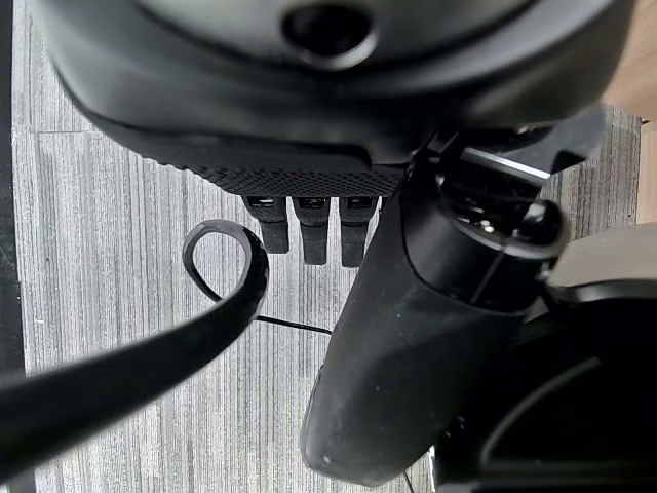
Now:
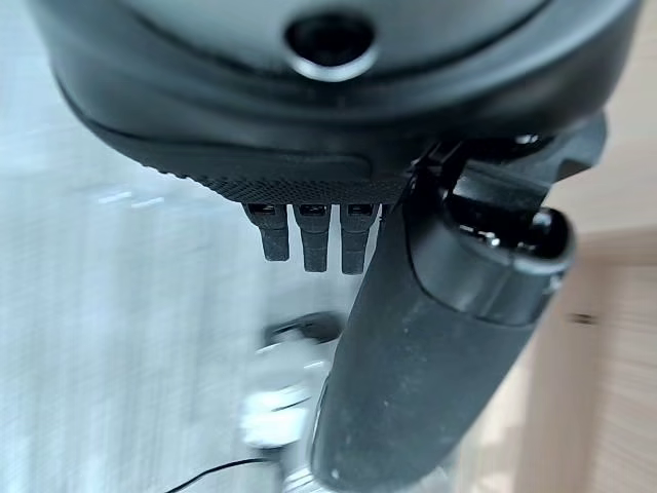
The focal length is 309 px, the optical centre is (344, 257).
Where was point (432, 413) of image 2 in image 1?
moved
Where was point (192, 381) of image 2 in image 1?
[304, 336]
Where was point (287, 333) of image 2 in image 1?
hidden
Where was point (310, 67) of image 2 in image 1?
moved
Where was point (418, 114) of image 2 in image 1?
on the gripper
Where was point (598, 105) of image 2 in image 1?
on the gripper
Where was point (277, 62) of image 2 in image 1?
moved
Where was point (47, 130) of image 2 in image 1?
hidden
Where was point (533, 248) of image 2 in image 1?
on the gripper
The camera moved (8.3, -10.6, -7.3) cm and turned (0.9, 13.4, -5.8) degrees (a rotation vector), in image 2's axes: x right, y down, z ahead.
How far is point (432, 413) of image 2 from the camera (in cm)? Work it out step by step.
In image 1: it moved, so can't triangulate
Estimated depth ~ 7.6 cm
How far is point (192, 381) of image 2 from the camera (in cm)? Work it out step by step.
In image 1: (304, 336)
Lens distortion: small
Corrected for the turn = (304, 336) rotated by (-0.9, -13.4, 5.8) degrees = (218, 338)
Shift in y = 338 - 381 = -43 px
Pixels from centre = 338 - 257 = 81 px
Depth = (focal length * move down - pixels from centre * move ahead) / shift = (309 * (-10.6) - 81 * (-7.3)) / (-43) = (-3275.4 - (-591.3)) / (-43) = -2684.1 / (-43) = 62.4 cm
